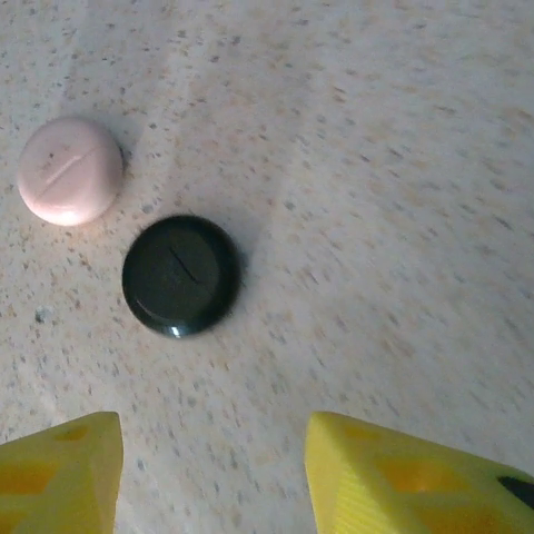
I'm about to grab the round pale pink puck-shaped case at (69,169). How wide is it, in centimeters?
4.7 centimeters
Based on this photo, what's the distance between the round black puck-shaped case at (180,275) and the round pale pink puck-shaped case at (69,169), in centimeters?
6.8 centimeters
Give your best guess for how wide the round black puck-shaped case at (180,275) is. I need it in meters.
0.048 meters
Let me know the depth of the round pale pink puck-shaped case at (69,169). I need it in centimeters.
18.5 centimeters
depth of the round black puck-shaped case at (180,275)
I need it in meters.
0.170 meters
